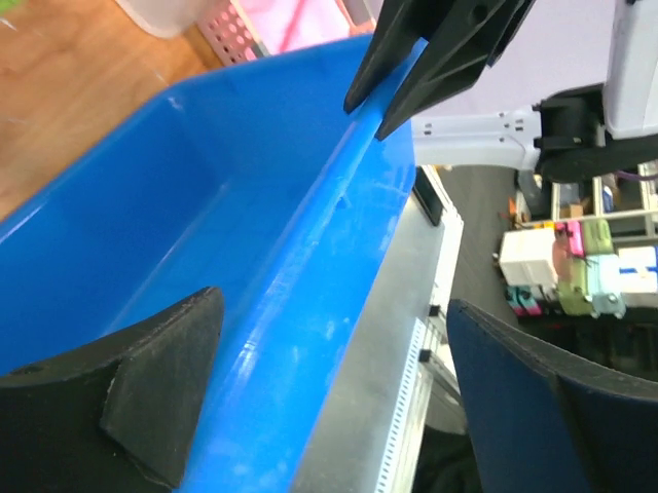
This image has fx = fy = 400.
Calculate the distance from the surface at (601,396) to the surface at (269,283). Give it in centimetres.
11.8

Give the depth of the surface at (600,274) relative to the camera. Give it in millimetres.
3657

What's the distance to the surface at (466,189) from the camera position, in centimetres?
345.1

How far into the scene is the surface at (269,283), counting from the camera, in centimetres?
15.8

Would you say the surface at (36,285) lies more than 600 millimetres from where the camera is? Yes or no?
No

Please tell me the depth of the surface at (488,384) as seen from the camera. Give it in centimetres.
10.6

